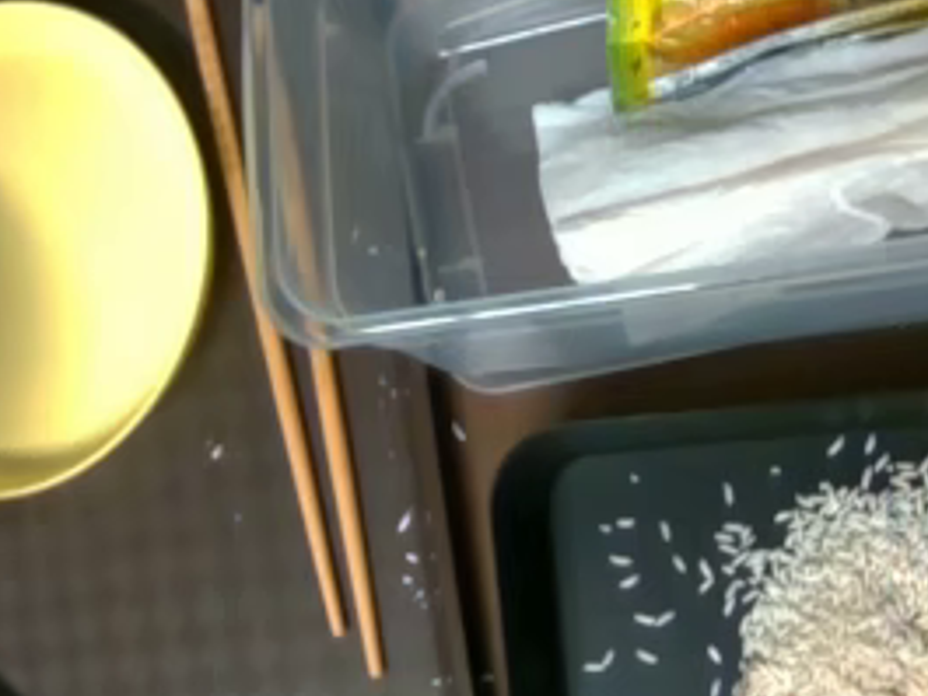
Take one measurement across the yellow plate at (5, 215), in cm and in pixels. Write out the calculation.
Actual size: about 18.5 cm
Opposite edges: (1, 5), (1, 498)
Size in pixels = 498 - 5 = 493 px
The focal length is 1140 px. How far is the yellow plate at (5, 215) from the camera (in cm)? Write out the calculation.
Distance from the camera = focal length * actual size / size in pixels = 1140 * 18.5 / 493 = 42.8 cm
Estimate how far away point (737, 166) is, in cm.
32.8
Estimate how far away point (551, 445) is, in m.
0.370
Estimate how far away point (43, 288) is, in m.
0.433
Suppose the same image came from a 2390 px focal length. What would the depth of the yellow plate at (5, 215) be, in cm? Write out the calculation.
Distance from the camera = focal length * actual size / size in pixels = 2390 * 18.5 / 493 = 89.7 cm
